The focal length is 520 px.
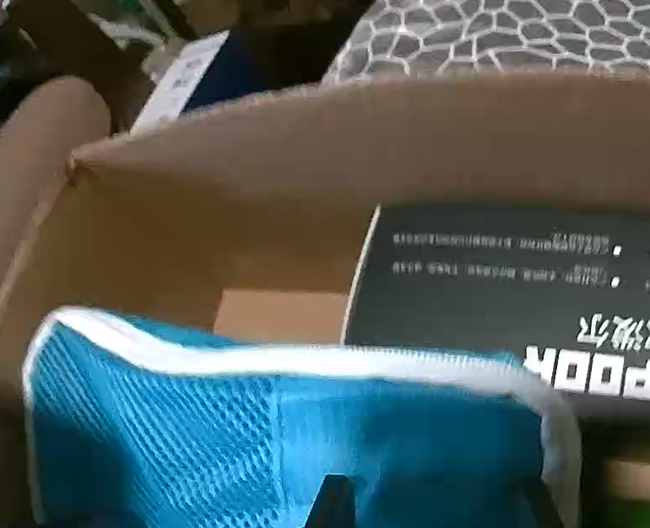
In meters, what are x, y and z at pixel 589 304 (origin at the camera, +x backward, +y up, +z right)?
(-0.139, -0.010, 0.078)

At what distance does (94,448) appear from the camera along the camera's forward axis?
0.185 metres

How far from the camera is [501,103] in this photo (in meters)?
0.139

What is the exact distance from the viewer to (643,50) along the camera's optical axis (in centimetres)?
29.3

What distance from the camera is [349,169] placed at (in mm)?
188

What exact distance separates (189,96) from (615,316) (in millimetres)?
733

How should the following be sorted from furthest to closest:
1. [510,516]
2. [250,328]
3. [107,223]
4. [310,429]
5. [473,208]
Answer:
1. [250,328]
2. [107,223]
3. [473,208]
4. [310,429]
5. [510,516]

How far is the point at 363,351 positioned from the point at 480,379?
0.032m

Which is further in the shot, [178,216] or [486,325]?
[178,216]

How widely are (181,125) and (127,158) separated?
42 millimetres

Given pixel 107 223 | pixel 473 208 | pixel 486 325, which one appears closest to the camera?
pixel 486 325

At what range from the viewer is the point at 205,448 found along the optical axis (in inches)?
6.00

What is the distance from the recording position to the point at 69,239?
0.227 meters

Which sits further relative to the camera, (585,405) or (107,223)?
(107,223)

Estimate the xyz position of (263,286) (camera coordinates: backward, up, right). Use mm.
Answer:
(-307, -13, -36)

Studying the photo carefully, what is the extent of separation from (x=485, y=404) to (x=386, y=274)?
0.073 metres

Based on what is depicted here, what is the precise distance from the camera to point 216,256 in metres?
0.286

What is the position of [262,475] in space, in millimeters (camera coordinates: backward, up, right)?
(-141, -60, -20)

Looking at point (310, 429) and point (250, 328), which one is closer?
point (310, 429)

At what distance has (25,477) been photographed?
195mm

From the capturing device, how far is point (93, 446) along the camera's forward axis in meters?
0.185

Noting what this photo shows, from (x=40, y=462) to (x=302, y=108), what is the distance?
17.7 centimetres

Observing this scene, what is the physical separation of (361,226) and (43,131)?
25.24 inches
